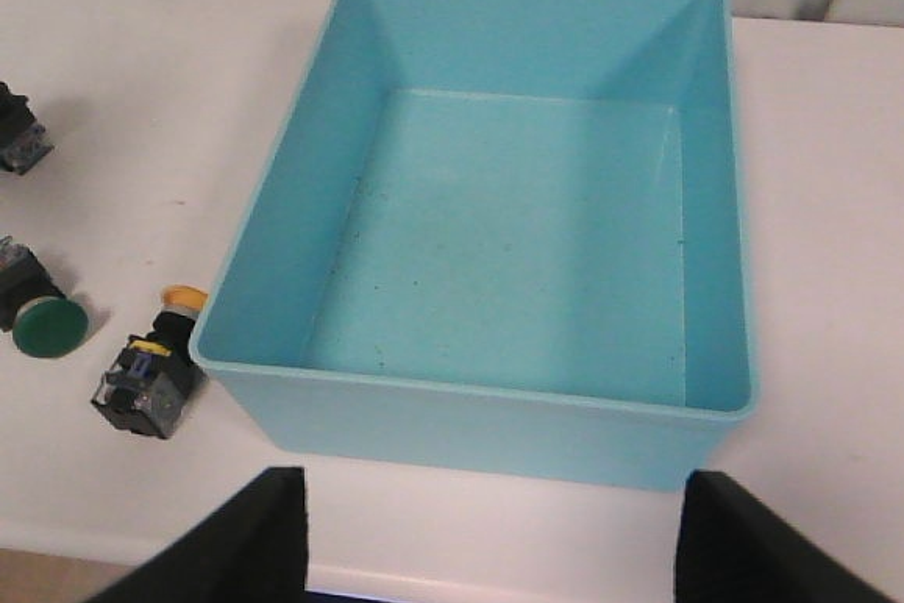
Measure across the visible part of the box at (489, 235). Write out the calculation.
True span ~ 23.8 cm
Opposite edges: (239, 235), (740, 235)
Span in the image = 740 - 239 = 501 px
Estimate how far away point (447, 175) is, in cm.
51.9
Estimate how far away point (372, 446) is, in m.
0.39
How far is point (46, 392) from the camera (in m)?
0.43
